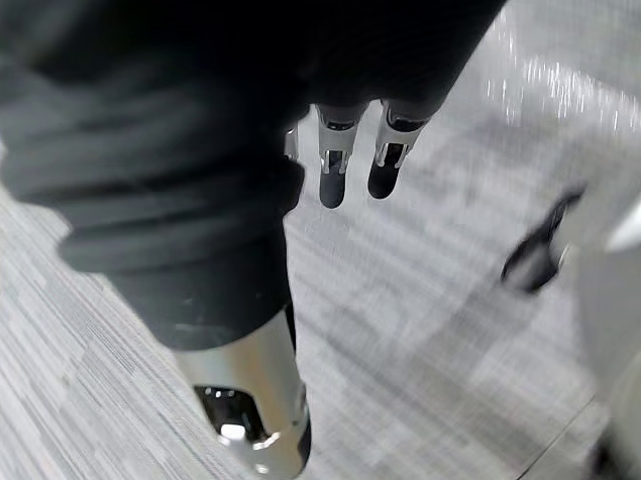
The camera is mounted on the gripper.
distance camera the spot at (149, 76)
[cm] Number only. 3.8
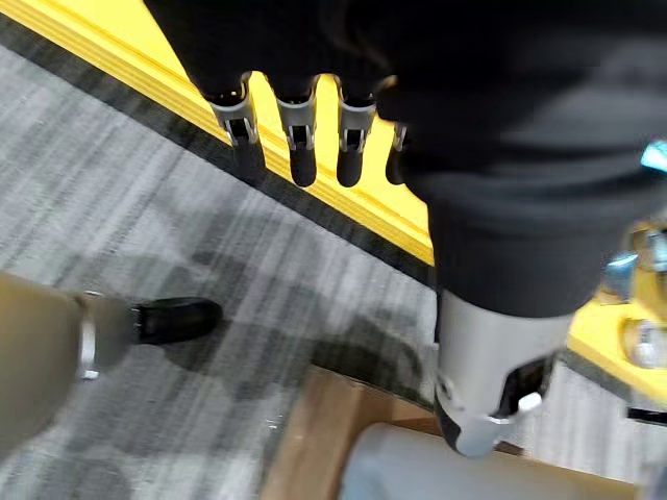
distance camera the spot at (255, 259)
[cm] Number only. 51.7
